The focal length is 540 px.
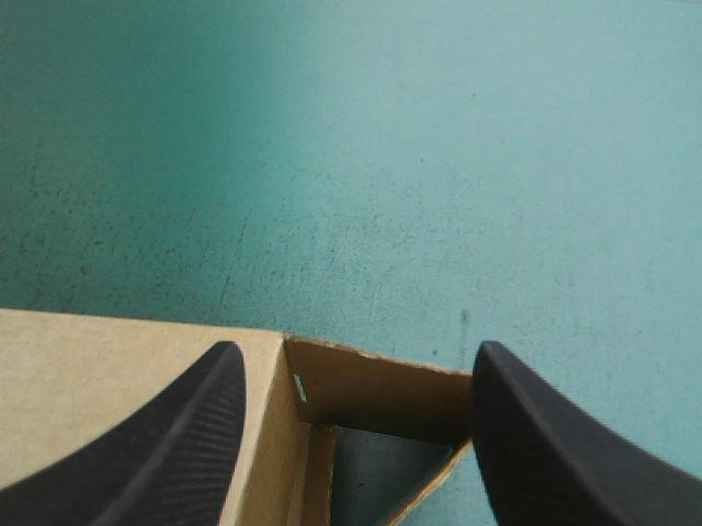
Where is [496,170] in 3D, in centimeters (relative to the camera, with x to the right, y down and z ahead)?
(12.5, -5.8, 46.6)

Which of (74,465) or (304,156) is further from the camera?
(304,156)

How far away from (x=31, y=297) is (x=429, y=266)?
31.8 cm

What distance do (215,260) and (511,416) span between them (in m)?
0.37

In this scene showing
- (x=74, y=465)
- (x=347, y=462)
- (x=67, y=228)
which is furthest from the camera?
(x=67, y=228)

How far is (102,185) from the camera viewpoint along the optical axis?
1.538ft

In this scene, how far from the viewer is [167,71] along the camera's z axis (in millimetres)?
510

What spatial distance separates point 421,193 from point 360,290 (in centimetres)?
10.0

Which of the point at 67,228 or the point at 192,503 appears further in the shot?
the point at 67,228

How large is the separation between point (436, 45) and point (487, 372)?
1.517 ft

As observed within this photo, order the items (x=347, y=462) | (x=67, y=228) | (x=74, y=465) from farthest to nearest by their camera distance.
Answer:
(x=67, y=228), (x=347, y=462), (x=74, y=465)

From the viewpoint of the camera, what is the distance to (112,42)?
20.61 inches

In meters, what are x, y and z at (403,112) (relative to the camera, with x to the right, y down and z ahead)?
(0.048, -0.113, 0.489)

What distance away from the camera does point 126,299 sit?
0.43 m

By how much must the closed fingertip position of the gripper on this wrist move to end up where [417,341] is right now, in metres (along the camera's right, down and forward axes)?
(0.050, 0.047, 0.293)

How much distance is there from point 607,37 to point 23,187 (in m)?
0.54

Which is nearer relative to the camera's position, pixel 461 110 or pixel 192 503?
pixel 192 503

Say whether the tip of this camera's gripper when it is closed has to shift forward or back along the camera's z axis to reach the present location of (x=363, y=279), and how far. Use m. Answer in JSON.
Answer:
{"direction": "forward", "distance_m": 0.312}

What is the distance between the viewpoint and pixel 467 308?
0.42 meters

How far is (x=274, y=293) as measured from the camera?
43.3 centimetres

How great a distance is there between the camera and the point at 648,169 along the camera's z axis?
0.46m

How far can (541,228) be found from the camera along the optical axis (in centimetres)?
44.6

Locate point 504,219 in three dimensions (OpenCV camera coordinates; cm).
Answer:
(12.7, -1.5, 44.9)

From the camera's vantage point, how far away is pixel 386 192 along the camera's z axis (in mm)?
461

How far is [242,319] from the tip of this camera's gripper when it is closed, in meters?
0.32

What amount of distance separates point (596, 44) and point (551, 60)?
0.157 ft

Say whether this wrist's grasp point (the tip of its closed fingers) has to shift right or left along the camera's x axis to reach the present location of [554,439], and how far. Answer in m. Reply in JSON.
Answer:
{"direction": "right", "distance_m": 0.029}
